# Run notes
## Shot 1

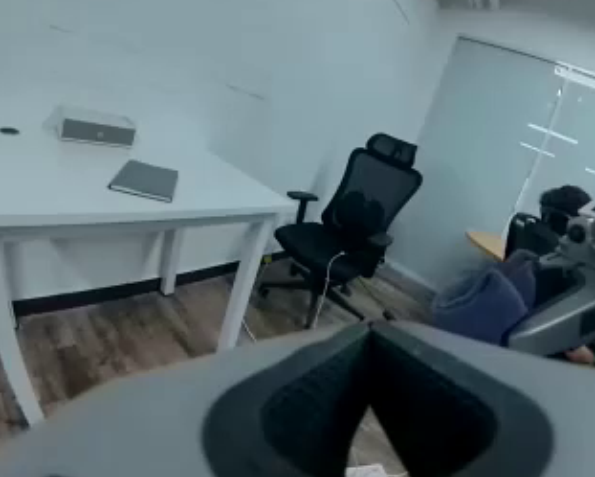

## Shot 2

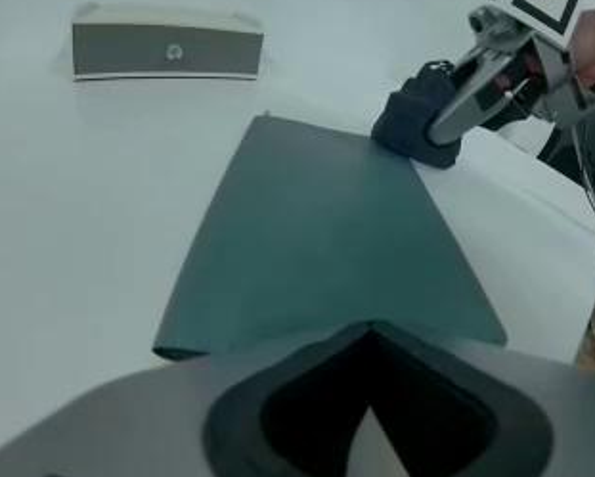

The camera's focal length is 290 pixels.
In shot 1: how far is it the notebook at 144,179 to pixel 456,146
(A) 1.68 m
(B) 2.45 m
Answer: B
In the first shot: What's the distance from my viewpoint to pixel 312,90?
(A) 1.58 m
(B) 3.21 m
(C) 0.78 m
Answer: A
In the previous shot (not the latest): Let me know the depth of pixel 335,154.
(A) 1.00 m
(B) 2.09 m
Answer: B
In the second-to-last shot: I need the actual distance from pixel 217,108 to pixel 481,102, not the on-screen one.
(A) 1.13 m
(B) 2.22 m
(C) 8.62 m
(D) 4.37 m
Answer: B
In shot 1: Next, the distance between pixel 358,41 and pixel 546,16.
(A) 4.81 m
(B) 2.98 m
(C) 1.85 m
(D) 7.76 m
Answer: C
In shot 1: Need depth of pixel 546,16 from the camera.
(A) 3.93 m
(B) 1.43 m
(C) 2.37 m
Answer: B
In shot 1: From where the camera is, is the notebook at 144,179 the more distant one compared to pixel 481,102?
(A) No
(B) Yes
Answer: A
